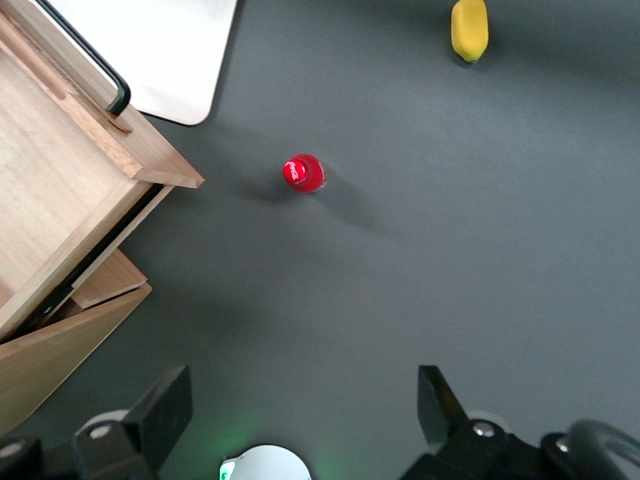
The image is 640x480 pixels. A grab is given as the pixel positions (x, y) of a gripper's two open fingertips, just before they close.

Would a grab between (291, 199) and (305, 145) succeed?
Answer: Yes

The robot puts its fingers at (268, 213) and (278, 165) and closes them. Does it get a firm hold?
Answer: No

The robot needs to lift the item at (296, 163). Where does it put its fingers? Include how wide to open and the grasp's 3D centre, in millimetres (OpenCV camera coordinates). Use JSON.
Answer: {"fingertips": [[295, 193], [309, 154]], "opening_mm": 50, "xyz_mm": [-27, -81, 472]}

